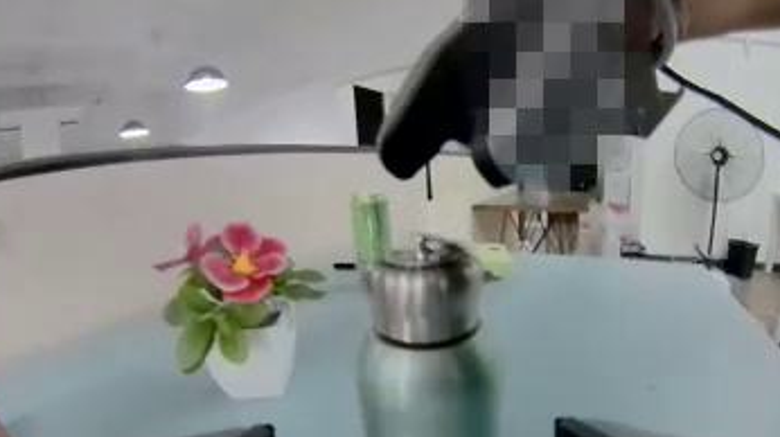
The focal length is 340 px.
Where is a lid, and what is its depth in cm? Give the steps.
Position in the image: (427, 287)
Edge pixels: (370, 291), (479, 291)
Span in the image = 479 − 370 = 109 px
Actual span ≈ 4.4 cm
Depth = focal length × actual span / span in the image = 340 × 4.4 / 109 = 13.7 cm
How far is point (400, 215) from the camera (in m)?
1.164
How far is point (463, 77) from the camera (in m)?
0.160
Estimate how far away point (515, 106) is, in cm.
9.0
